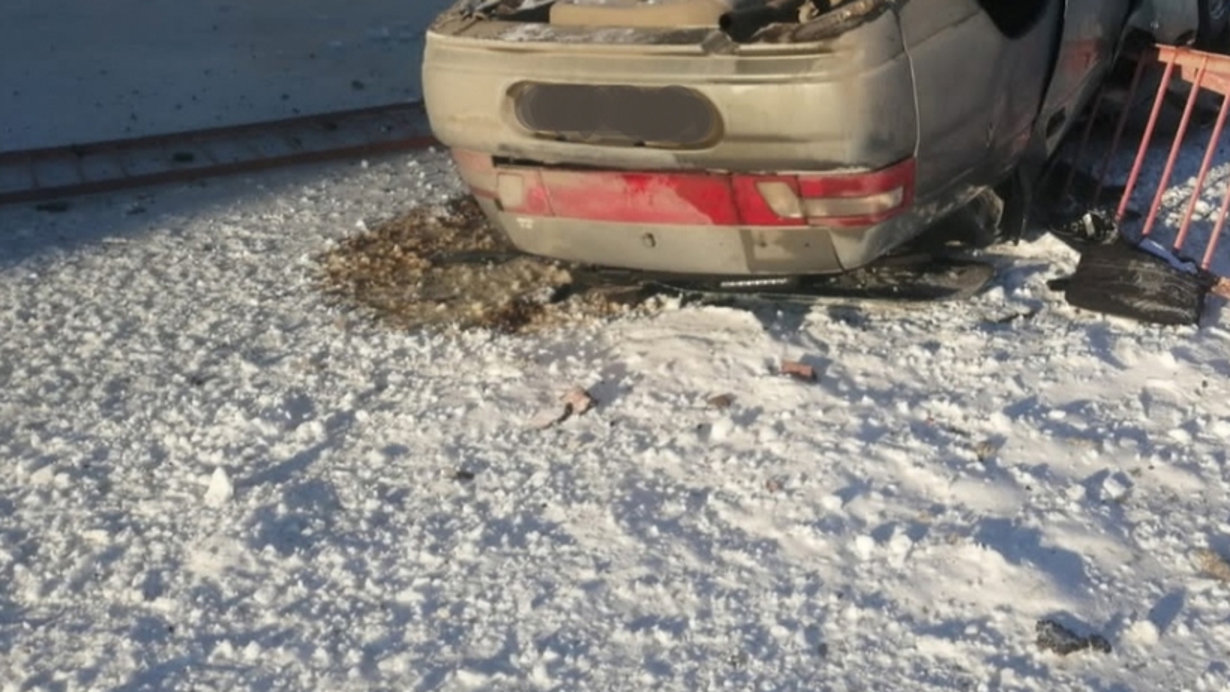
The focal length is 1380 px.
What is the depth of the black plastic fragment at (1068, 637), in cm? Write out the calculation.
Edges: (1035, 629), (1111, 651)
Actual size ≈ 15.8 cm
Apparent size = sqrt((1111 - 1035)^2 + (651 - 629)^2) = 79 px
Distance = focal length * actual size / apparent size = 1380 * 15.8 / 79 = 276.0 cm
